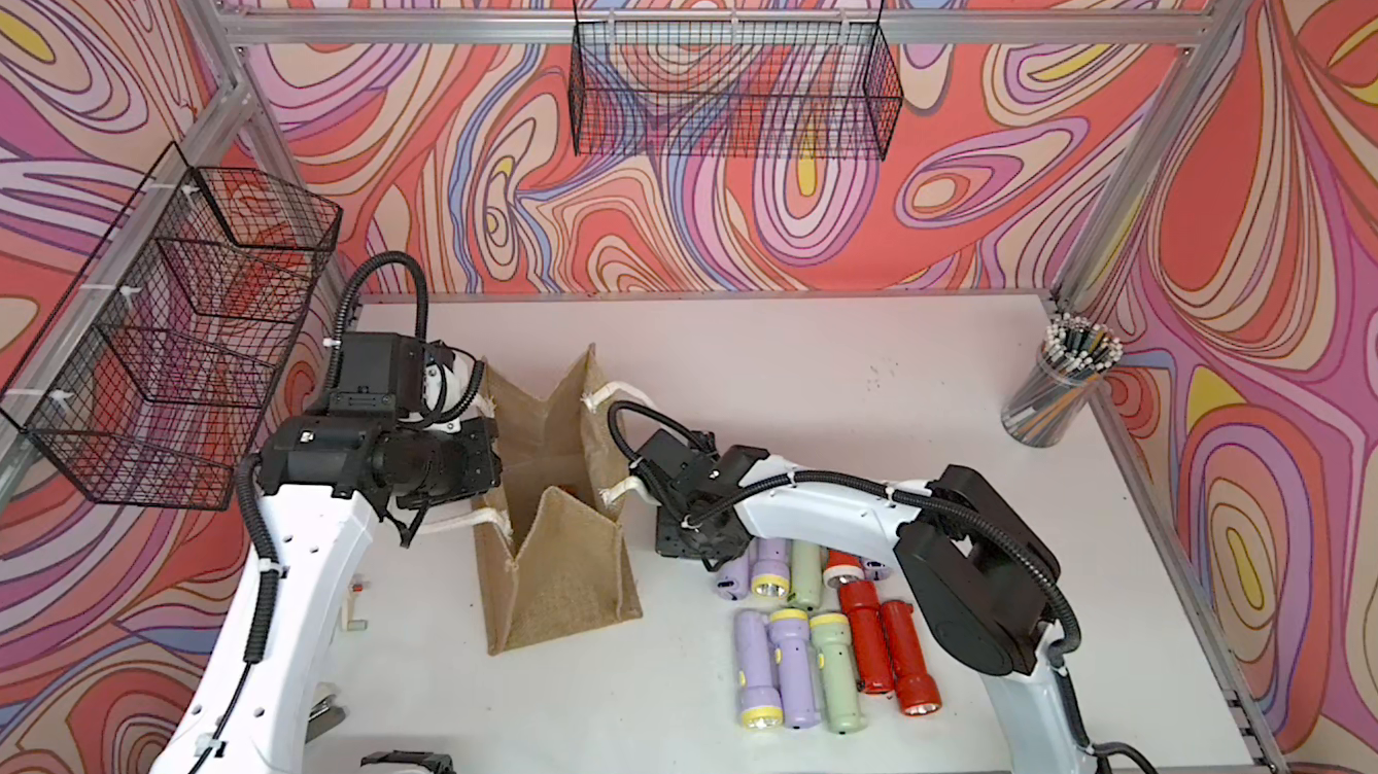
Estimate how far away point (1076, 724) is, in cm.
59.5
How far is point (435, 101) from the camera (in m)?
1.00
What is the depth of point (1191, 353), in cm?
96.9
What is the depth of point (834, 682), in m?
0.82
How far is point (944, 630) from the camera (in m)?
0.55
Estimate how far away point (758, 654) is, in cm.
84.0
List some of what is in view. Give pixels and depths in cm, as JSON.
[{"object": "red flashlight", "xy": [859, 597], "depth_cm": 87.9}, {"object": "metal cup with pencils", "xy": [1074, 354], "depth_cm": 92.0}, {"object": "red flashlight", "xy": [918, 690], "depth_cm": 81.7}, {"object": "purple flashlight", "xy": [761, 710], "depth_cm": 80.0}, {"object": "aluminium frame post", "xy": [249, 78], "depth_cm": 94.6}]
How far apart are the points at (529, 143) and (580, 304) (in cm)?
29.7
